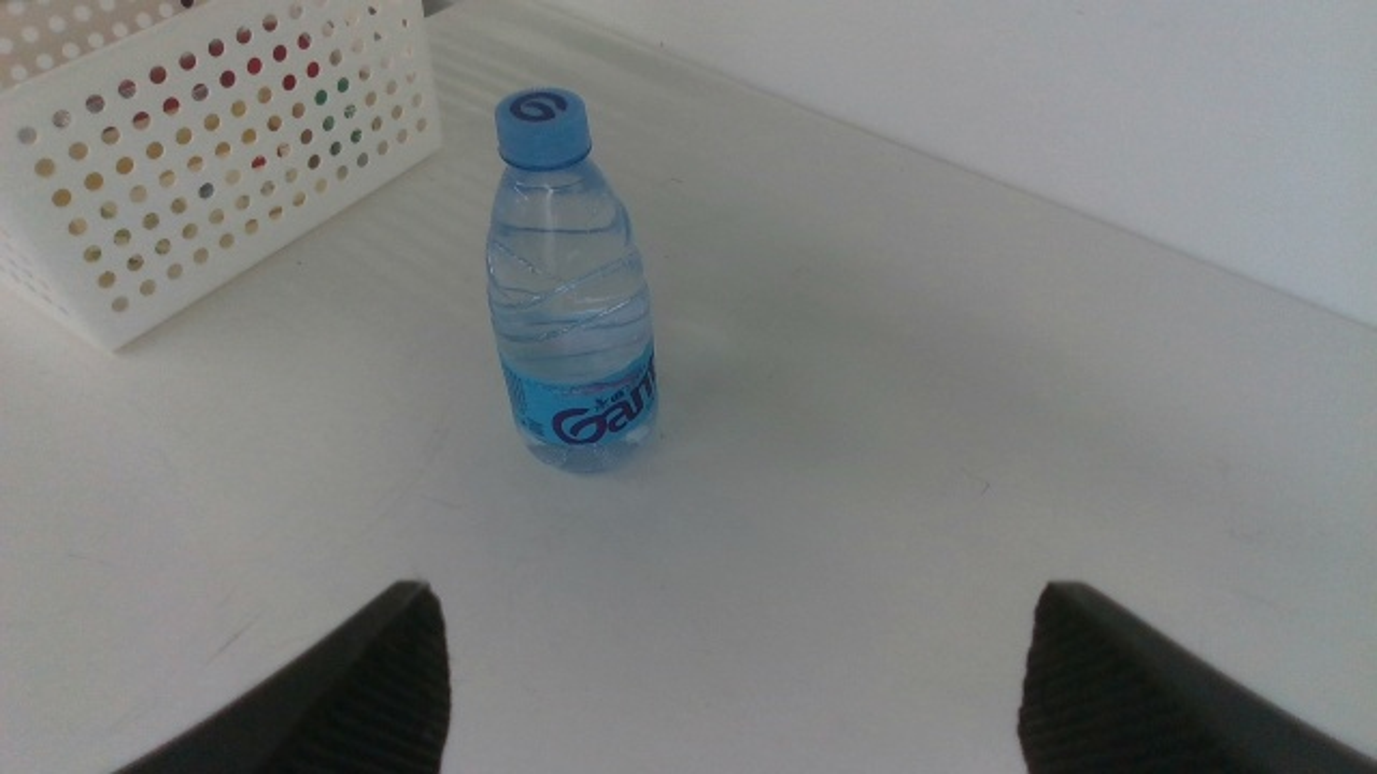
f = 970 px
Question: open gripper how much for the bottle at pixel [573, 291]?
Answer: Just about 2.4 in.

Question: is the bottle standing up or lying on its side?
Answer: standing upright

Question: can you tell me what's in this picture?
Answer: a small plastic water bottle with a blue label is on a white surface near a white basket with holes, with two dark ridged gripper fingers at the bottom edge.

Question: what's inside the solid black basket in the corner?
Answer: the basket is actually white with round holes, and only bits of coloured stuff show through it.

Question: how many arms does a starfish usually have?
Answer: most starfish have five arms, though some kinds have more.

